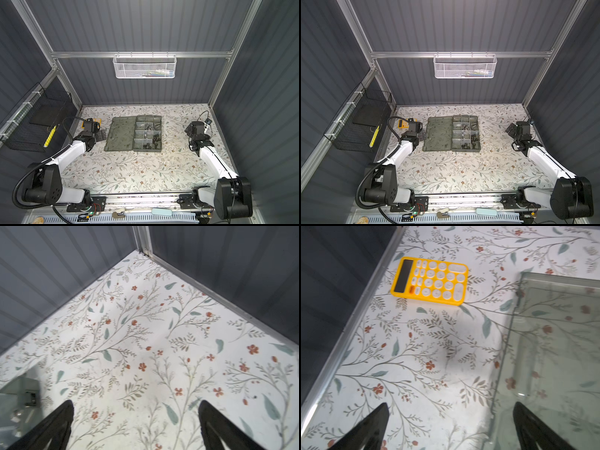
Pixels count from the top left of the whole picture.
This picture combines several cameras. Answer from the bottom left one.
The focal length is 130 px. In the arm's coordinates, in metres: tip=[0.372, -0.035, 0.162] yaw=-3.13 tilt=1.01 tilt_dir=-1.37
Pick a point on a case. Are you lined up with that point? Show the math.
Case: at (2, 410)
Spot straight below the gripper: (159, 409)
Gap right in the picture ≈ -0.328 m
Gap up in the picture ≈ 0.001 m
Picture right, in the arm's axes = (cos(yaw), sin(yaw)) = (cos(-3.13), sin(-3.13)) = (-1.000, -0.012)
Picture up, in the arm's axes = (-sin(yaw), cos(yaw)) = (0.012, -1.000)
Move = gap right × picture right + gap up × picture up = -0.328 × (-1.000, -0.012) + 0.001 × (0.012, -1.000) = (0.328, 0.003) m
Target = tip + move = (0.372, -0.035) + (0.328, 0.003) = (0.700, -0.032) m
Length of the move = √(0.328² + 0.003²) = 0.328 m
Lined up (within 0.02 m)? 0.328 ≥ 0.02, so no
